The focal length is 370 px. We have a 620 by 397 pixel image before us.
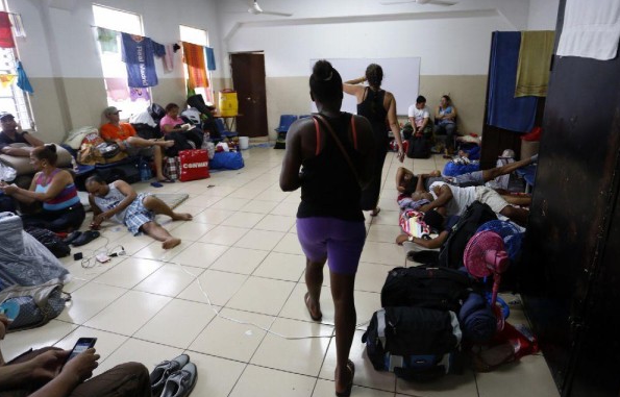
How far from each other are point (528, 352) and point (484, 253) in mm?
597

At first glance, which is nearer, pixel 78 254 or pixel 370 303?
pixel 370 303

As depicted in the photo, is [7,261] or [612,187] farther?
[7,261]

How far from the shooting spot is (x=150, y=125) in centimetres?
620

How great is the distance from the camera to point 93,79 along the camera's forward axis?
5.48 m

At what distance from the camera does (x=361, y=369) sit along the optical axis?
6.30 feet

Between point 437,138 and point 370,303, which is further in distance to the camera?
point 437,138

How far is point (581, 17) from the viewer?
66.3 inches

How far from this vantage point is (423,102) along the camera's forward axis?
7.32m

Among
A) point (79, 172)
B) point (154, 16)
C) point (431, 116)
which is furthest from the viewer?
point (431, 116)

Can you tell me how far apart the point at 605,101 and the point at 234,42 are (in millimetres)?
8309

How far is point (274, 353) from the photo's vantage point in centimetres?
204

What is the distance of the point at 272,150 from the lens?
26.9 ft

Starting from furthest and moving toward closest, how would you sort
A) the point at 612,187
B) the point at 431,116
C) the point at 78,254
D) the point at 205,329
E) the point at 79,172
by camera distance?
the point at 431,116 → the point at 79,172 → the point at 78,254 → the point at 205,329 → the point at 612,187

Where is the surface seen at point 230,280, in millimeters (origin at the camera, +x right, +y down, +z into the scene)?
(-593, 617, 2799)

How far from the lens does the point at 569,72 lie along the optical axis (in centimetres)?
182

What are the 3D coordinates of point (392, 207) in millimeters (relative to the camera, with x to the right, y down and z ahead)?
(950, 108, 4307)

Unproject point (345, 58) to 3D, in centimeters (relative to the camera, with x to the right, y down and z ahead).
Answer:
(76, -297, 795)

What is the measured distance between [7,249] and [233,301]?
163cm

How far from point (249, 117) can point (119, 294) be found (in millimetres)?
6853

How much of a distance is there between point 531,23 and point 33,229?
314 inches

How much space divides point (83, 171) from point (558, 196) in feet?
16.6

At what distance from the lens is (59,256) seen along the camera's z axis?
325 cm
